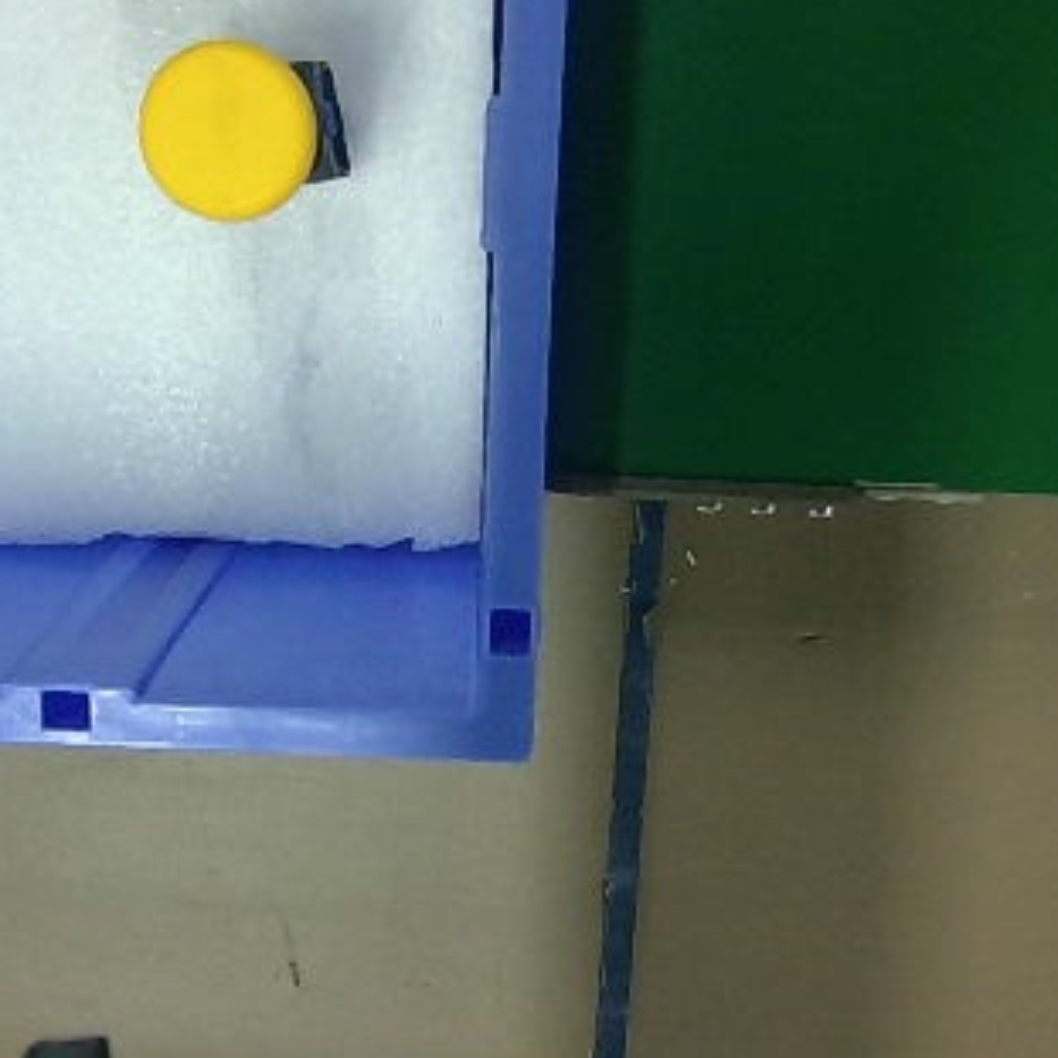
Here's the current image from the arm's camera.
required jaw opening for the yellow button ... 1.5 inches
